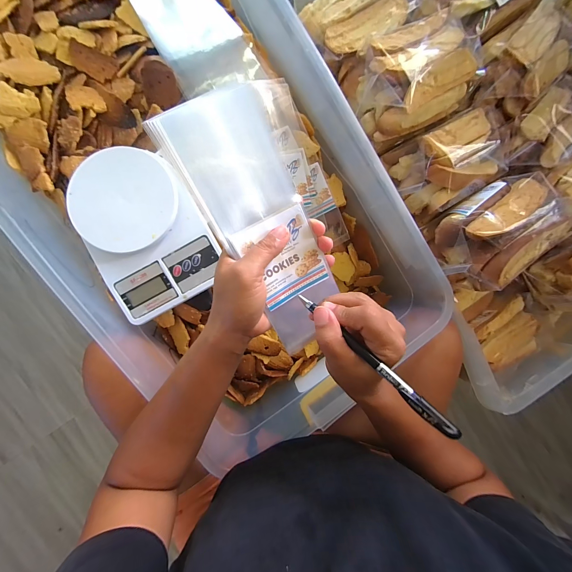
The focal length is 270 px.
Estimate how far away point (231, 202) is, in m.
0.234
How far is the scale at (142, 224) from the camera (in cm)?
35.2
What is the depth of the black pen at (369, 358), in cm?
21.8
